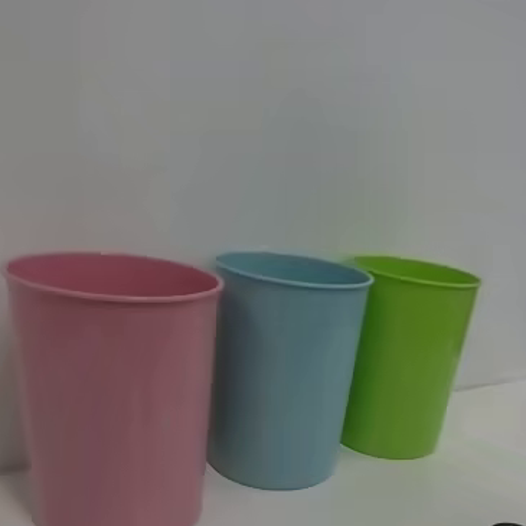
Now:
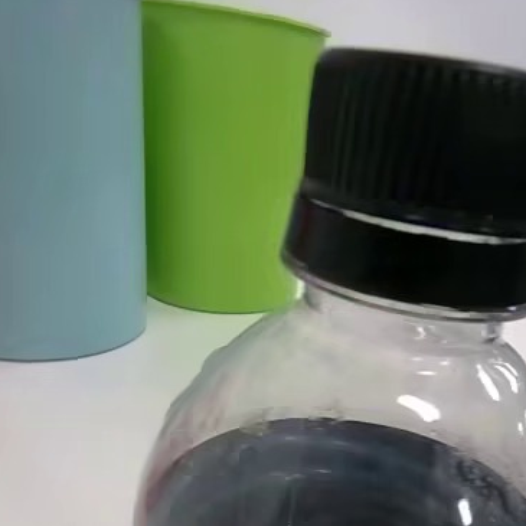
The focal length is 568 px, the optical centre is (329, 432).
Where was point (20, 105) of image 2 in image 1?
[301, 355]
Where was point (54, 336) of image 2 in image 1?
[289, 475]
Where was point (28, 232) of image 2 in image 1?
[288, 418]
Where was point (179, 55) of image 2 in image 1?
[383, 304]
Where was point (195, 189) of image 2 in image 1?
[380, 379]
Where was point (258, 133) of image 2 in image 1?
[427, 347]
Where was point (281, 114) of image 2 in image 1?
[443, 336]
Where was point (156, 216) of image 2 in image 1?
[351, 392]
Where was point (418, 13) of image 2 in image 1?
out of view
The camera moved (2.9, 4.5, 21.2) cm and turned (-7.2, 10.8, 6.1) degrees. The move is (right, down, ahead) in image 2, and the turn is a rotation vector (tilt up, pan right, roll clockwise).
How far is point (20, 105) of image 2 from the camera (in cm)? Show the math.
Match in image 1: (301, 355)
Lens distortion: small
With the camera's turn undone = (301, 355) rotated by (7.2, -10.8, -6.1) degrees = (177, 287)
Shift in y = 287 - 105 = 182 px
Pixels from centre = 287 - 432 = -145 px
Depth = (focal length · move down - pixels from centre · move ahead) / shift = (568 · 4.5 - (-145) · 21.2) / 182 = (2556 - (-3074)) / 182 = 5630 / 182 = 30.9 cm
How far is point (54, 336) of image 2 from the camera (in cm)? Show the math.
Match in image 1: (289, 475)
Lens distortion: small
With the camera's turn undone = (289, 475) rotated by (7.2, -10.8, -6.1) degrees = (180, 414)
Shift in x = 180 - 54 = 126 px
Pixels from centre = 180 - 329 = -149 px
Depth = (focal length · move right - pixels from centre · move ahead) / shift = (568 · 2.9 - (-149) · 21.2) / 126 = (1647.2 - (-3158.8)) / 126 = 4806 / 126 = 38.1 cm
